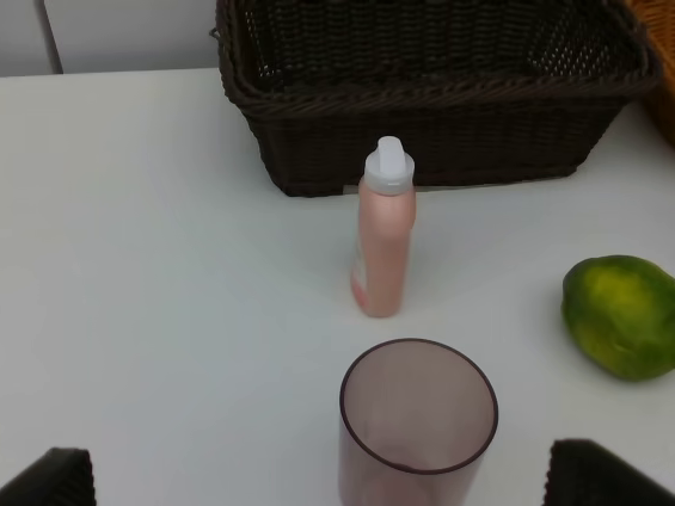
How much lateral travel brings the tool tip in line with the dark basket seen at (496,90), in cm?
12.5 cm to the right or so.
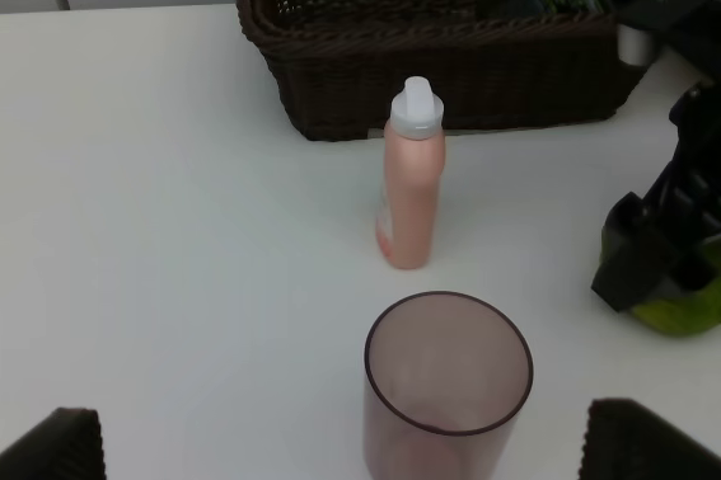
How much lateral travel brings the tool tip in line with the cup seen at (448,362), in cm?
5.9 cm to the right or so.
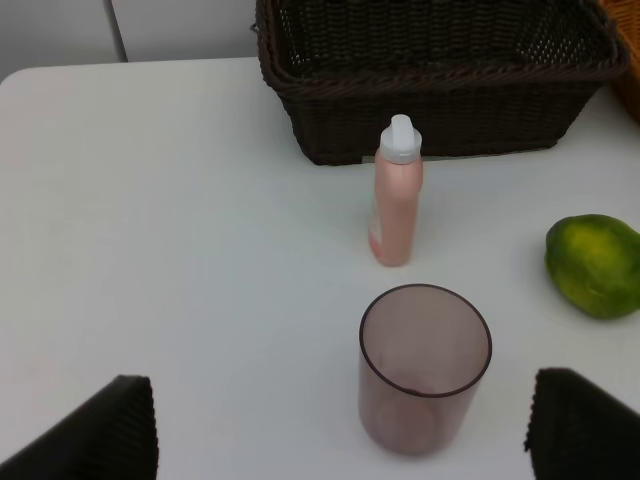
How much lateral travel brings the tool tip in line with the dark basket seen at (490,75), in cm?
12.5 cm to the right or so.
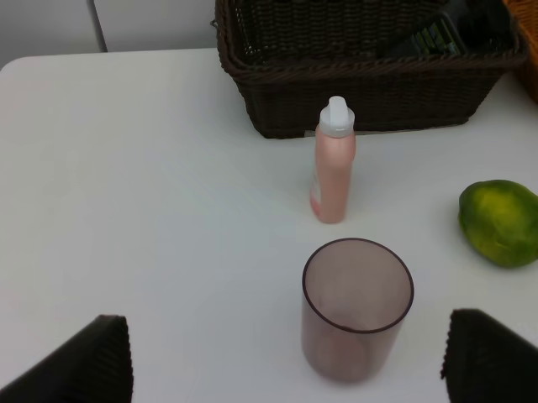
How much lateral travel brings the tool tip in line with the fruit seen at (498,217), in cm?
17.8 cm to the right or so.
